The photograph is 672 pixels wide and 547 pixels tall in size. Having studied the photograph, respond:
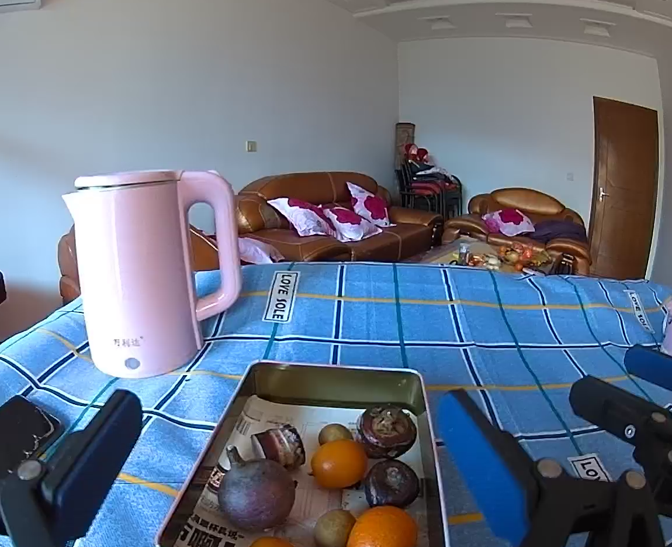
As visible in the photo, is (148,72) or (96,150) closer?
(96,150)

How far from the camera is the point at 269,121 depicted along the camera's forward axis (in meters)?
2.800

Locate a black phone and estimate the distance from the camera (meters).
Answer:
(1, 435), 0.181 meters

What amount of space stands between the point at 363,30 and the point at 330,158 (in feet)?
5.911

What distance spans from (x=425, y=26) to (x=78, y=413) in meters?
4.775

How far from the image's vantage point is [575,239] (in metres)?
2.936

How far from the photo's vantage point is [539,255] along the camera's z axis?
218.4 centimetres

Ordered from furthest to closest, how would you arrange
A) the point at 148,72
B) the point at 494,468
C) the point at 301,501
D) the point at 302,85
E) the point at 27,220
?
the point at 302,85 > the point at 148,72 > the point at 27,220 > the point at 301,501 > the point at 494,468

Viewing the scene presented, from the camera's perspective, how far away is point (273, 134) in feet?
9.400

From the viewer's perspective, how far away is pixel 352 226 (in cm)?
267.0

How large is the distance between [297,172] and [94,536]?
3.231 metres

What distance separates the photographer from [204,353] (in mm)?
392

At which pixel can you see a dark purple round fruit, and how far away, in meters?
(256, 494), 0.170 meters

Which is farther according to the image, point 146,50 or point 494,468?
point 146,50

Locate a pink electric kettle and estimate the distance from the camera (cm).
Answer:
(147, 271), 32.0 cm

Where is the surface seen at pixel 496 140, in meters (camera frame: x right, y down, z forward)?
(1.981, -1.602, 3.804)

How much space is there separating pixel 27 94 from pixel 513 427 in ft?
7.970

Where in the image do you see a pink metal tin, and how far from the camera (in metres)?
(328,377), 0.304 metres

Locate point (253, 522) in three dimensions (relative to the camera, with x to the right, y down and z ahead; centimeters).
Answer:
(-4.3, 14.1, 16.3)

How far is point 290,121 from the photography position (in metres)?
2.987

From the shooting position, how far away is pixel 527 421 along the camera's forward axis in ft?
0.938
